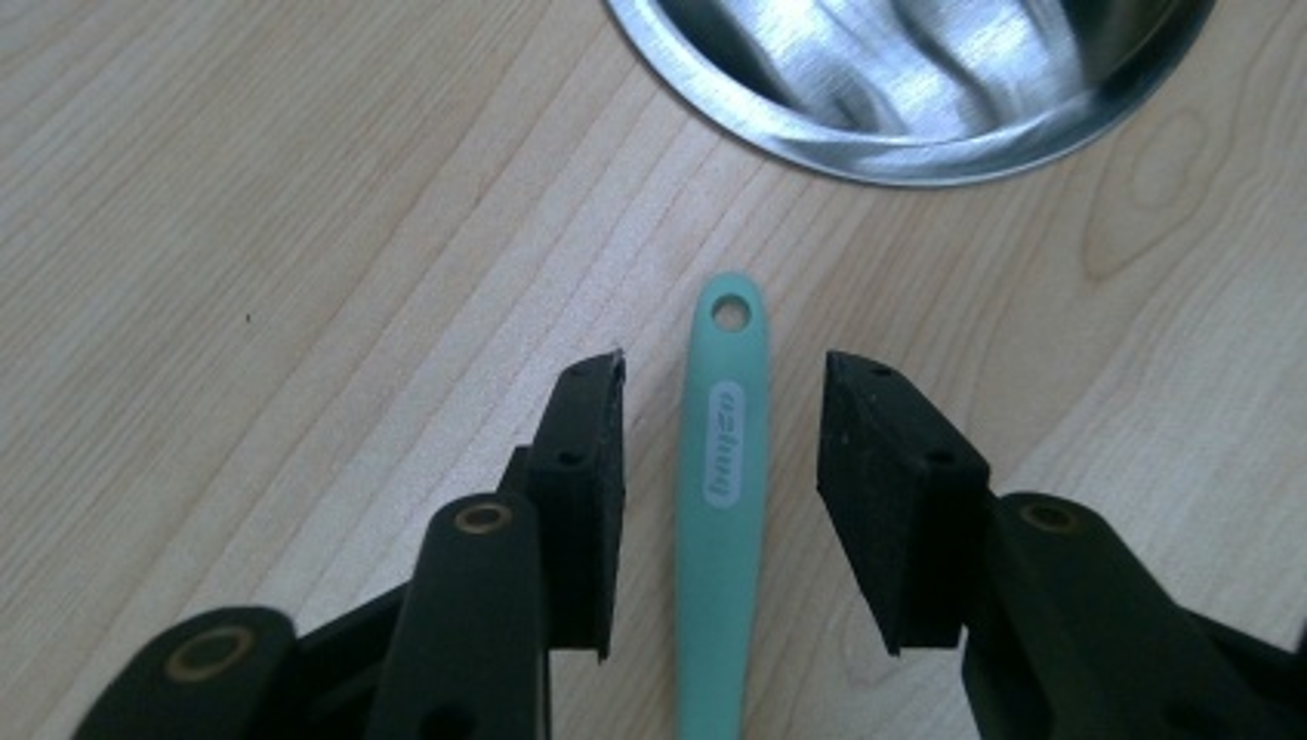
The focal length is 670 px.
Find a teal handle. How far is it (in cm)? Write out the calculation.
Position in the image: (719, 510)
Edges: (680, 504), (766, 508)
Apparent span = √((766 - 680)² + (508 - 504)²) = 86 px
Actual span ≈ 1.7 cm
Depth = focal length × actual span / apparent span = 670 × 1.7 / 86 = 13.2 cm
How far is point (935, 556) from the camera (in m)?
0.072
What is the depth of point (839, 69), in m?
0.142
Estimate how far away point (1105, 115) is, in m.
0.142
